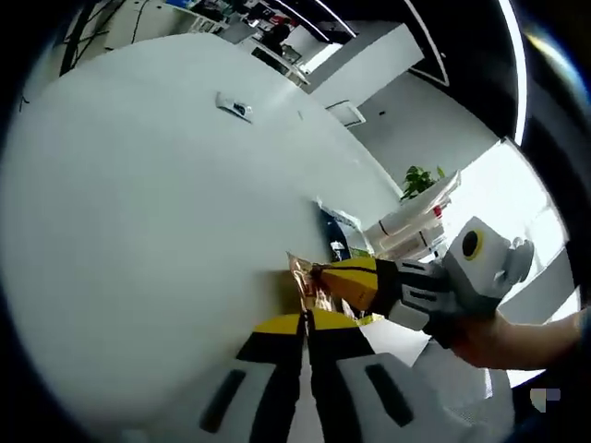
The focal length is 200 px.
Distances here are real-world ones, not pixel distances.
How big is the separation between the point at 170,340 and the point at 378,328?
0.21m

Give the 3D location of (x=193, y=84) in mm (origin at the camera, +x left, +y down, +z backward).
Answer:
(150, -193, -195)

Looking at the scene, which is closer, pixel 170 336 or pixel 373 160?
pixel 170 336

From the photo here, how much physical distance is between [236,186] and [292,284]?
9.3 centimetres

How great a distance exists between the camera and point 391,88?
2.75 meters

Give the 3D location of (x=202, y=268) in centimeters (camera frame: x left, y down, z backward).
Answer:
(5.7, 2.8, -10.2)

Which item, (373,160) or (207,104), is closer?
(207,104)

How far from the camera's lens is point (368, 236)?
0.30m

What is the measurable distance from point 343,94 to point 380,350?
10.047ft

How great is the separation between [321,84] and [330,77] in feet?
0.55

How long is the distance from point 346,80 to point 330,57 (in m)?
0.59

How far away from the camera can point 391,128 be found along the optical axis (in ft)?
8.84

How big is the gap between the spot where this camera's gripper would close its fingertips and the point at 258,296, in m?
0.03

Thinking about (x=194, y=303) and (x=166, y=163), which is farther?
(x=166, y=163)

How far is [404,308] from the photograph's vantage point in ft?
0.39

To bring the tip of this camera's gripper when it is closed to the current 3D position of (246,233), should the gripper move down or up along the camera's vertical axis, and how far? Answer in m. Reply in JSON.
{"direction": "up", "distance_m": 0.041}

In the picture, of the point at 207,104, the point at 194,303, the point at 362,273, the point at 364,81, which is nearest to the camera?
the point at 194,303

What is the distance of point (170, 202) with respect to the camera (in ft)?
0.35

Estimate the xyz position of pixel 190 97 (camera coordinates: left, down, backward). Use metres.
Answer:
(0.134, -0.152, -0.176)

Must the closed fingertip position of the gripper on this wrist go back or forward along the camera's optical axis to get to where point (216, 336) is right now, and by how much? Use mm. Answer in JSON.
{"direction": "back", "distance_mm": 40}

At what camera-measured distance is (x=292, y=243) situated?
172 millimetres

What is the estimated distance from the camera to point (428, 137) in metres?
2.26

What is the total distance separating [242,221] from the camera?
0.474 ft

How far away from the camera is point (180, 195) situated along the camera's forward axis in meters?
0.12

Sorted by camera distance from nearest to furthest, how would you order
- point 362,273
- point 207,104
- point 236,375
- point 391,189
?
1. point 236,375
2. point 362,273
3. point 207,104
4. point 391,189

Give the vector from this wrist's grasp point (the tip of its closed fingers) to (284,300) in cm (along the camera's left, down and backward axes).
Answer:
(0.8, 0.7, -0.7)

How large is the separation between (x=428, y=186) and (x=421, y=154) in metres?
1.94
